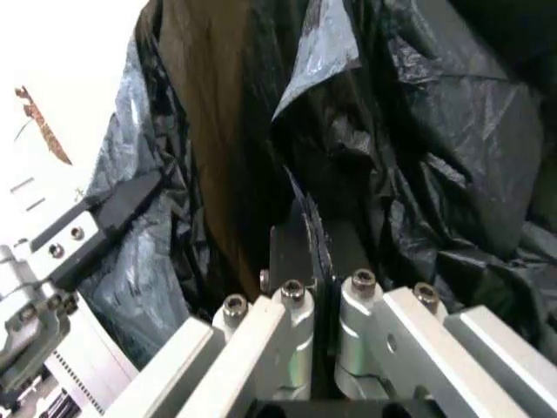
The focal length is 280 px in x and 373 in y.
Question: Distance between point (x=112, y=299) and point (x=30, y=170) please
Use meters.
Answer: approx 1.209 meters

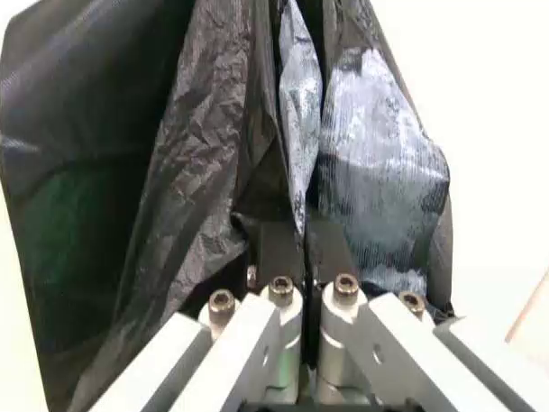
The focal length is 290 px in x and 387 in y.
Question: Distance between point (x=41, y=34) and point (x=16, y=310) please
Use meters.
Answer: approx 0.179 meters

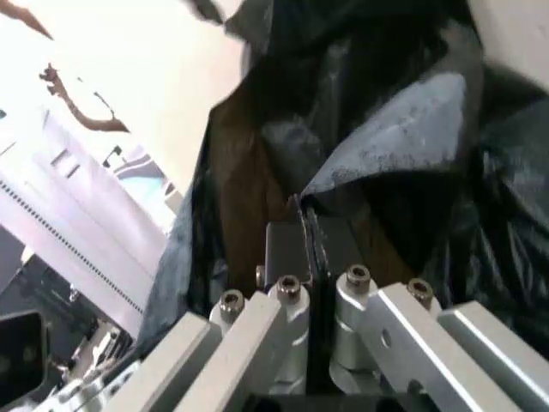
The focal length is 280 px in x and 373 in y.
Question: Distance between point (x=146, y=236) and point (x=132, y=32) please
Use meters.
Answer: approx 0.916 meters

